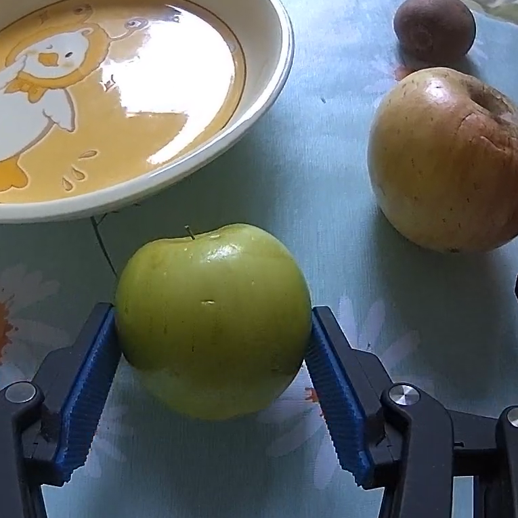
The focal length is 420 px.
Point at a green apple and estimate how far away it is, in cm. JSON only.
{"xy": [210, 311], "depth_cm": 9.2}
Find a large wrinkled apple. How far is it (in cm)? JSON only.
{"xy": [459, 173], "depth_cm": 11.1}
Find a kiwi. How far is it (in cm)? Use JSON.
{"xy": [437, 26], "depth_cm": 19.7}
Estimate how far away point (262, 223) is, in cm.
16.2
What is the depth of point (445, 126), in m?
0.113
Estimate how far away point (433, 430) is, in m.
0.063
